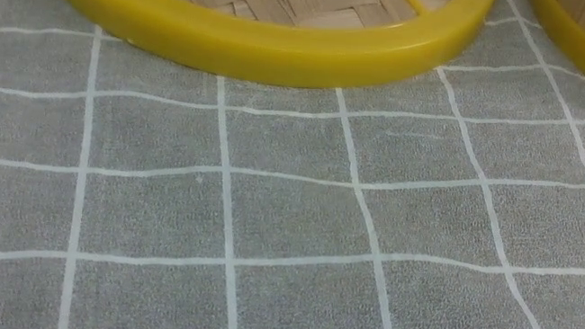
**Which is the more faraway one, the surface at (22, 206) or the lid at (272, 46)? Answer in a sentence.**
Between the surface at (22, 206) and the lid at (272, 46), the greater distance from the camera belongs to the lid at (272, 46).

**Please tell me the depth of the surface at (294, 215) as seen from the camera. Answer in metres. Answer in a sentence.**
The distance from the camera to the surface at (294, 215) is 0.271 metres.

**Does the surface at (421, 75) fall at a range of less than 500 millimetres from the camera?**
Yep

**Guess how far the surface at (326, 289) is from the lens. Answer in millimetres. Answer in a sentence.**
The distance between the lens and the surface at (326, 289) is 250 millimetres.

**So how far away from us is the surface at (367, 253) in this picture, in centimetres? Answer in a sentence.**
Seen from the camera, the surface at (367, 253) lies at a depth of 26.4 centimetres.

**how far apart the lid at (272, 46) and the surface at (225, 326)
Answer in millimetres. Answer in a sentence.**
The 3D distance between the lid at (272, 46) and the surface at (225, 326) comes to 120 millimetres.

